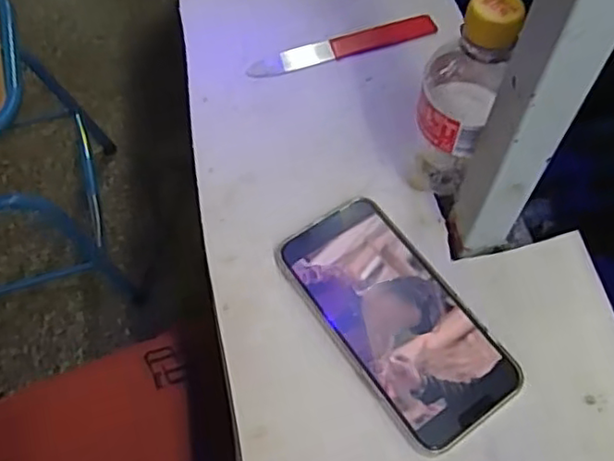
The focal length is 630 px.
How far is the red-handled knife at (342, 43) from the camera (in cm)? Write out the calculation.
Edge pixels: (248, 73), (435, 22)
Real size across the line of sight ≈ 16.4 cm
Size in the image = √((435 - 248)² + (73 - 22)²) = 194 px
Depth = focal length · real size / size in the image = 630 · 16.4 / 194 = 53.3 cm
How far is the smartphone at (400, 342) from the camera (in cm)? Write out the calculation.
Edge pixels: (318, 219), (481, 421)
Real size across the line of sight ≈ 16.8 cm
Size in the image = √((481 - 318)² + (421 - 219)²) = 260 px
Depth = focal length · real size / size in the image = 630 · 16.8 / 260 = 40.7 cm
